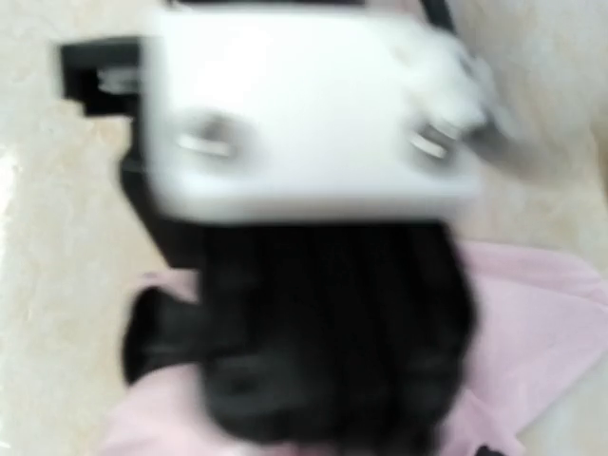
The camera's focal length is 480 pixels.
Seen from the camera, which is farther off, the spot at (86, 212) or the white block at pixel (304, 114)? spot at (86, 212)
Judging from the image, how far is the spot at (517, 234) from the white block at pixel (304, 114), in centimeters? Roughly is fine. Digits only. 22
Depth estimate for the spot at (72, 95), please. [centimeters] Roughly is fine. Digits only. 11
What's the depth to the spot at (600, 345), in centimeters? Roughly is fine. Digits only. 22
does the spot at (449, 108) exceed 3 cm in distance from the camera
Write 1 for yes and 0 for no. 1
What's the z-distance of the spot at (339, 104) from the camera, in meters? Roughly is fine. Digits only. 0.06
